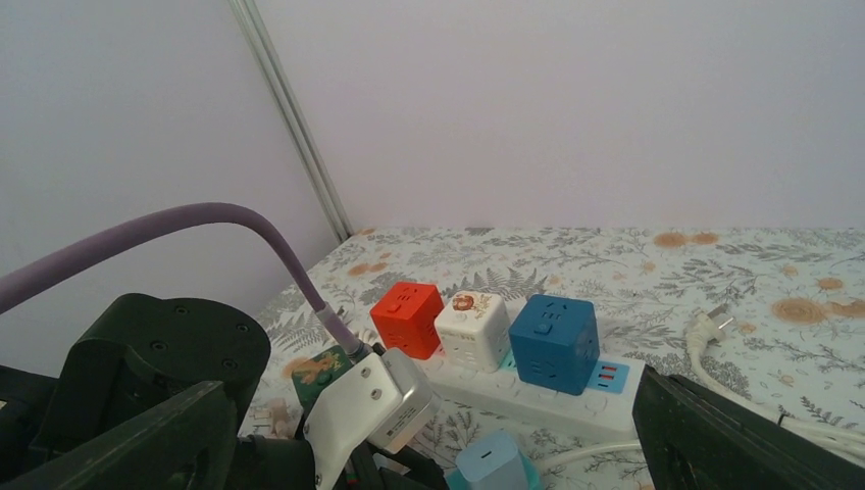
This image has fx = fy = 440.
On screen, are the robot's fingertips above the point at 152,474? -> Yes.
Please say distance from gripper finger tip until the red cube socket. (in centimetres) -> I'd put it at 37.1 cm.
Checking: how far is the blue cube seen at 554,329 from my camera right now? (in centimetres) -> It's about 36.7 cm away.
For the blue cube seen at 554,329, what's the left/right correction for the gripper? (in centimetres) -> 9.2 cm to the right, roughly.
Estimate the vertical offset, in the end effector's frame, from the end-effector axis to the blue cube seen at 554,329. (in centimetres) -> You'd move 14.6 cm down.
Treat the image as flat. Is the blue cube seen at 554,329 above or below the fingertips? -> The blue cube seen at 554,329 appears above the fingertips in the image.
